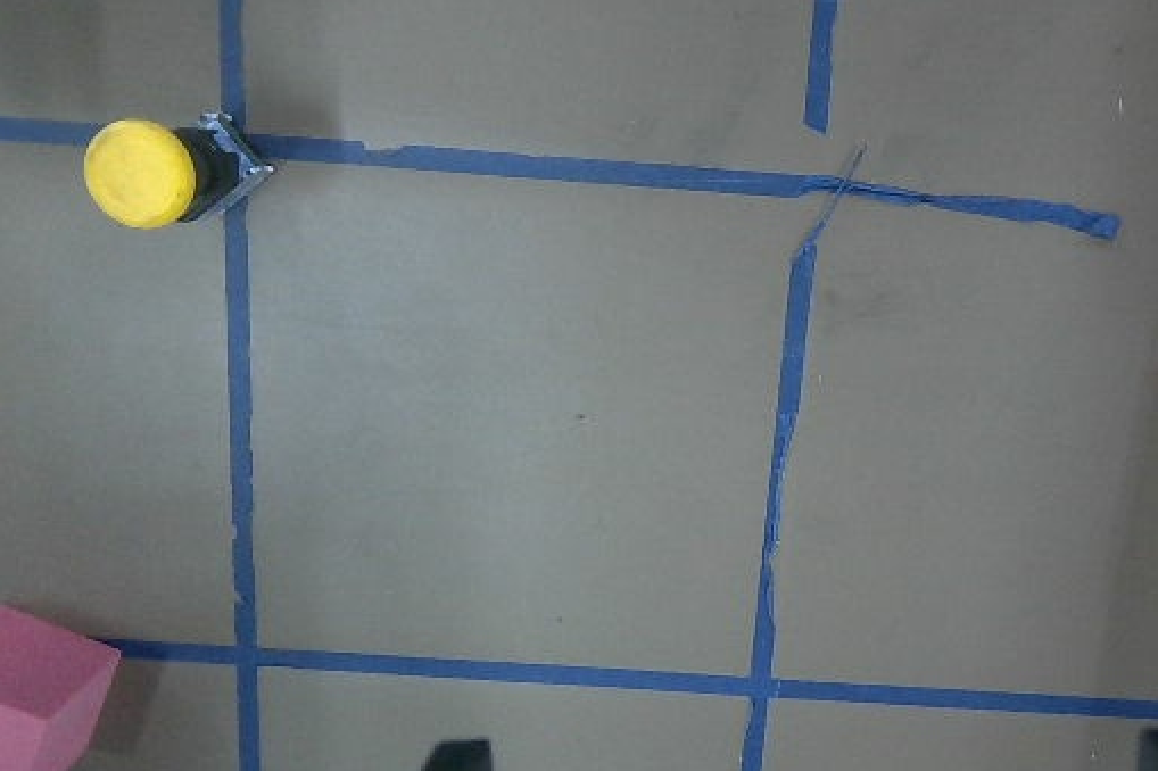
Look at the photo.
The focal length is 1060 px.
Query: I'd like to know the width of the button.
a: 0.6cm
b: 1.1cm
c: 3.3cm
d: 1.9cm
Result: c
